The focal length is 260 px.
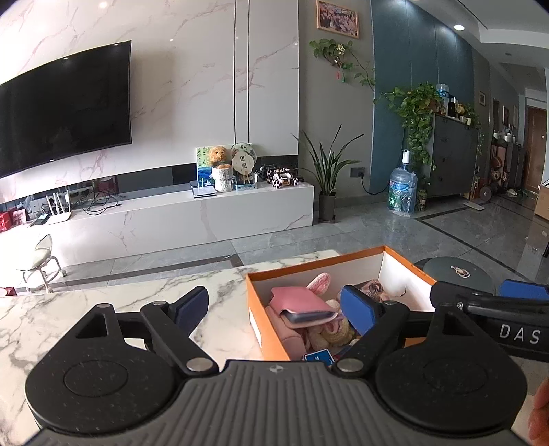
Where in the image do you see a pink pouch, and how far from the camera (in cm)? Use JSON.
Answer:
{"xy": [292, 338], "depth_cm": 30.7}

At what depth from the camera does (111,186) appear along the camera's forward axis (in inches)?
57.67

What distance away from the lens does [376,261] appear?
48.9 centimetres

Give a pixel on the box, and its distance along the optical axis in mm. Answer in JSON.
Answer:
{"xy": [268, 329], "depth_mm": 304}

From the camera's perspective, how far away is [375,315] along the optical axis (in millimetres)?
95

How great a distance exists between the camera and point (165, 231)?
4.793ft

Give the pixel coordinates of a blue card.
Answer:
(319, 357)

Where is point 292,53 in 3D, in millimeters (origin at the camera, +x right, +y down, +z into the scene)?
(118, -1277, 1544)

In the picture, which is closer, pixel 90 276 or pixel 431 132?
pixel 90 276

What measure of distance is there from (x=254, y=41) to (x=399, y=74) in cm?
145.1

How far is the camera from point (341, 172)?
2118 mm

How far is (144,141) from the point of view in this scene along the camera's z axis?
1432mm

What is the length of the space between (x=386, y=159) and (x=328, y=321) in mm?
2278

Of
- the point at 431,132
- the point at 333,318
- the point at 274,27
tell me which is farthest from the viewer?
the point at 431,132

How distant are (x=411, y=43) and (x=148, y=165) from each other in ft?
8.915

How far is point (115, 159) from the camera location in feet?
4.577

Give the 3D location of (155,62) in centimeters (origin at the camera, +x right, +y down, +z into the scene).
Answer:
(-77.1, -106.9, 125.2)

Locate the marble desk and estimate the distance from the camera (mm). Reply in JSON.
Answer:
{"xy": [74, 302], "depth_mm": 445}

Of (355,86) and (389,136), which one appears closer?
(355,86)

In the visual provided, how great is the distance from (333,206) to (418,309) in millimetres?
1508

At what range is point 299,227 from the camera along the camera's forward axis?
181.7 cm
